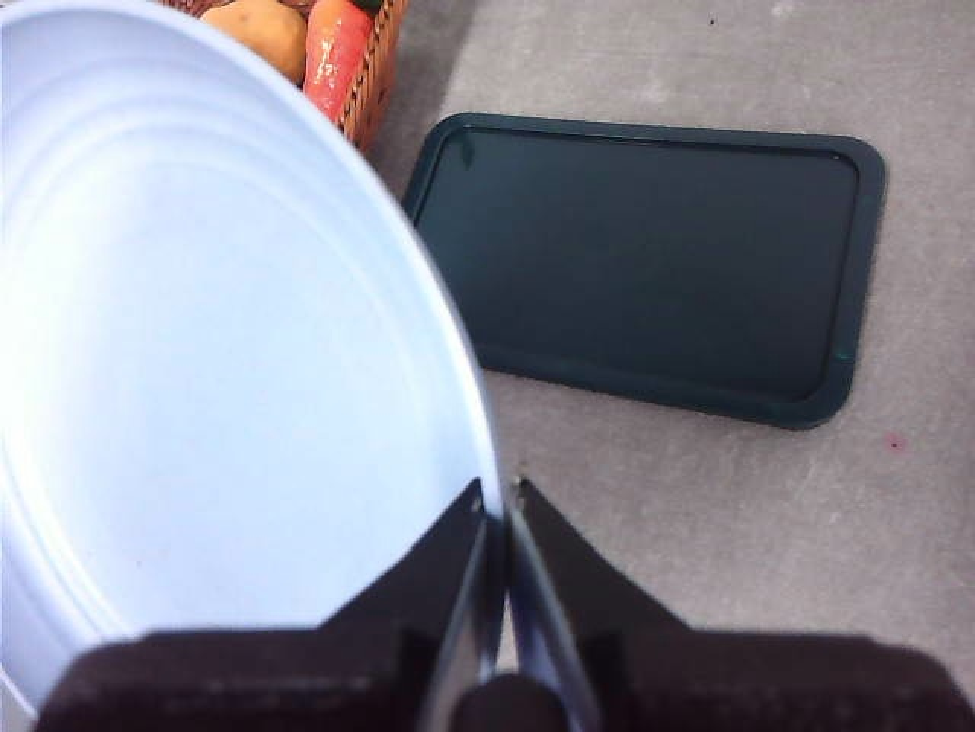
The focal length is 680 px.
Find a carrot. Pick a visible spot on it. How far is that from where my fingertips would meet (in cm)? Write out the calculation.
Where the fingertips would meet: at (505, 528), depth ≈ 12.3 cm
Carrot: at (340, 29), depth ≈ 41.3 cm
Ahead = object depth - fingertip depth = 41.3 - 12.3 = 29.0 cm
Right of the fingertips ≈ -9.6 cm
Down from the fingertips ≈ -23.0 cm
Distance = √(ahead² + right² + down²) = √(29.0² + (-9.6)² + (-23.0)²) = 38.2 cm
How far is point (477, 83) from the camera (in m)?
0.465
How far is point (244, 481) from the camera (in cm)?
18.2
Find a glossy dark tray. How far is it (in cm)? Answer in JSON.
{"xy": [668, 266], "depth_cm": 37.9}
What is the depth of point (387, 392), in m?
0.158
